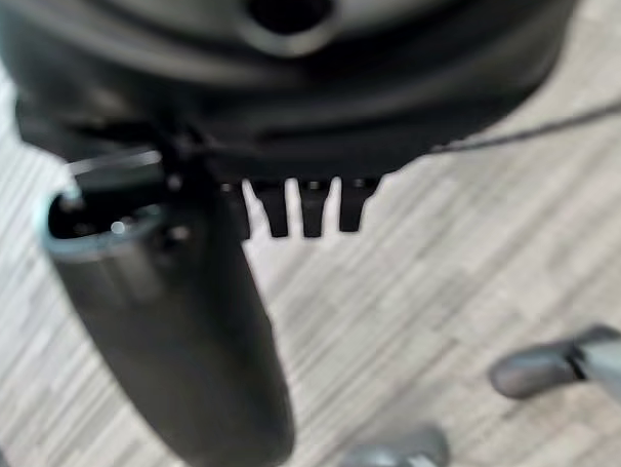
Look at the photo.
How far off is the spot at pixel column 253, row 425 from the spot at pixel column 27, row 265? Report lengths in inches. Tell me briefly. Close to 48.6 inches.
How far is the spot at pixel column 27, row 265 beyond the spot at pixel column 1, row 54 as seen from the camera? Report lengths in inches. Answer in a sentence. It's 35.9 inches farther away.
So how far away from us is the spot at pixel column 245, row 459 in this picture? Report lengths in inches. Tell me briefly. Around 3.7 inches.
whats closer to the camera the spot at pixel column 253, row 425 or the spot at pixel column 412, row 317
Answer in a sentence. The spot at pixel column 253, row 425 is the nearer one.
